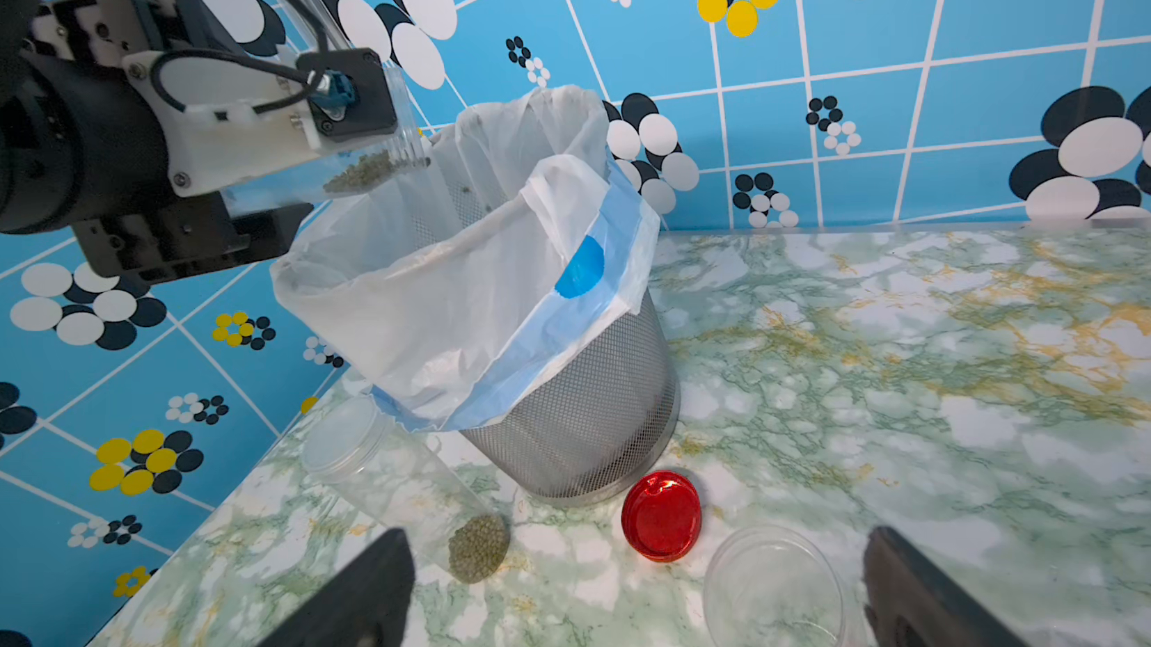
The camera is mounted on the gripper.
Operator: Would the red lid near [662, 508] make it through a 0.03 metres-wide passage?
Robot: Nope
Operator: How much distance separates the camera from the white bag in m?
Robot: About 0.242 metres from the camera.
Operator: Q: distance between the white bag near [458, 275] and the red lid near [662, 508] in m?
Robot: I'd say 0.253 metres.
